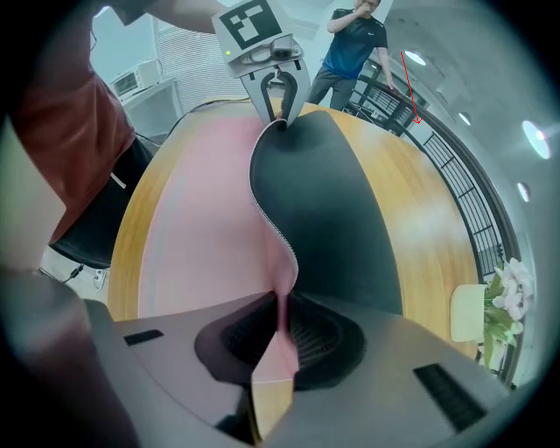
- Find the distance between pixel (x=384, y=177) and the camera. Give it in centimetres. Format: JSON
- {"answer_cm": 22.6}
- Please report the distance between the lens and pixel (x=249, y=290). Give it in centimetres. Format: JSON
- {"answer_cm": 11.9}
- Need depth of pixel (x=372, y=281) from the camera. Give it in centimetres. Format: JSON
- {"answer_cm": 12.9}
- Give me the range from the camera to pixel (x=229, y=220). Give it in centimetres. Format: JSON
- {"answer_cm": 13.9}
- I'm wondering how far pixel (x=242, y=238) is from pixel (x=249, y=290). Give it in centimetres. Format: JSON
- {"answer_cm": 5.4}
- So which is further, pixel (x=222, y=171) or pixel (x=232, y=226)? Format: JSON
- {"answer": "pixel (x=222, y=171)"}
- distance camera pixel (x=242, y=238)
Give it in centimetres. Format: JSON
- {"answer_cm": 13.4}
